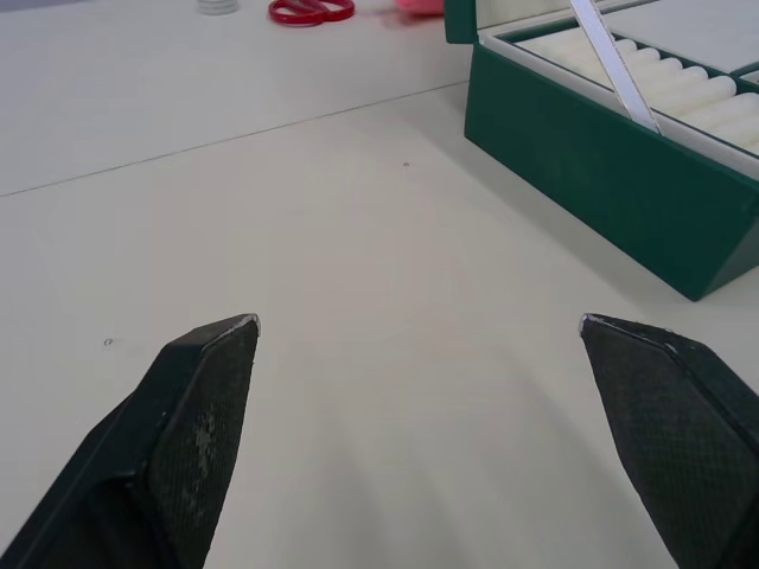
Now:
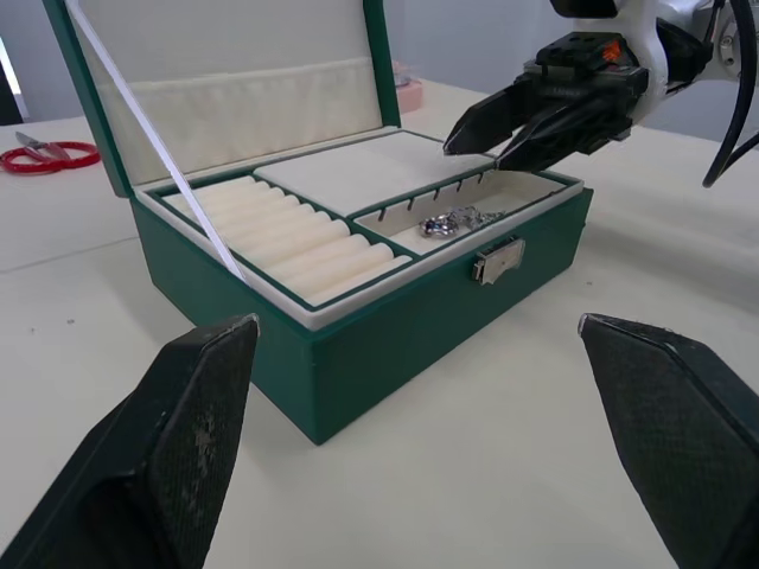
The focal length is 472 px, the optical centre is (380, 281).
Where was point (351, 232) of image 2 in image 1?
[739, 91]
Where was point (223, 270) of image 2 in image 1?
[620, 119]
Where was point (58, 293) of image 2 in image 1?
[384, 138]
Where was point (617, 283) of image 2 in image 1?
out of view
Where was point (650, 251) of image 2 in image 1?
out of view
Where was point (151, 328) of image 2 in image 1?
[484, 178]
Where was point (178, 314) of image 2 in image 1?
[505, 168]
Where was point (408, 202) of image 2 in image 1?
out of view
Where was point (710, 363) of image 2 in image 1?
on the gripper
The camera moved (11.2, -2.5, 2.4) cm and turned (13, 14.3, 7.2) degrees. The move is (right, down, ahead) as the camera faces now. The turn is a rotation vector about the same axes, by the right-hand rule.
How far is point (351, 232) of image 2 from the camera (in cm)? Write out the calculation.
Match in image 1: (739, 91)
Lens distortion: small
Corrected for the turn = (739, 91) rotated by (-13, -14.3, -7.2) degrees = (550, 195)
Disparity in x = 550 - 351 = 199 px
Pixels from centre = 550 - 380 = 170 px
Depth = (focal length × move right - pixels from centre × move ahead) / disparity = (472 × 11.2 - 170 × 2.4) / 199 = (5286.4 - 408) / 199 = 4878.4 / 199 = 24.5 cm
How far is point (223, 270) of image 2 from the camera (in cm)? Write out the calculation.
Match in image 1: (620, 119)
Lens distortion: small
Corrected for the turn = (620, 119) rotated by (-13, -14.3, -7.2) degrees = (465, 222)
Disparity in x = 465 - 223 = 242 px
Pixels from centre = 465 - 380 = 85 px
Depth = (focal length × move right - pixels from centre × move ahead) / disparity = (472 × 11.2 - 85 × 2.4) / 242 = (5286.4 - 204) / 242 = 5082.4 / 242 = 21.0 cm
